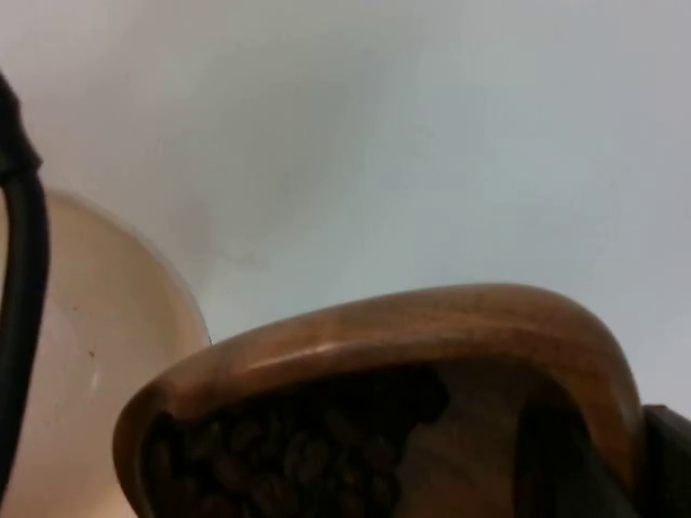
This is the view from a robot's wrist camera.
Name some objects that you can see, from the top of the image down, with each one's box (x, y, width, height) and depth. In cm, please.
white bowl: [2, 193, 207, 325], 31.1 cm
dark coffee bean: [324, 408, 42, 38], 11.3 cm
dark coffee bean: [266, 409, 20, 33], 11.1 cm
dark coffee bean: [229, 420, 34, 35], 11.1 cm
dark coffee bean: [185, 421, 37, 42], 11.0 cm
dark coffee bean: [284, 432, 46, 54], 11.4 cm
dark coffee bean: [362, 434, 37, 39], 11.5 cm
dark coffee bean: [148, 437, 25, 43], 11.1 cm
dark coffee bean: [213, 453, 36, 40], 11.3 cm
dark coffee bean: [340, 463, 26, 27], 11.7 cm
dark coffee bean: [249, 474, 51, 44], 11.6 cm
dark coffee bean: [370, 474, 31, 38], 11.9 cm

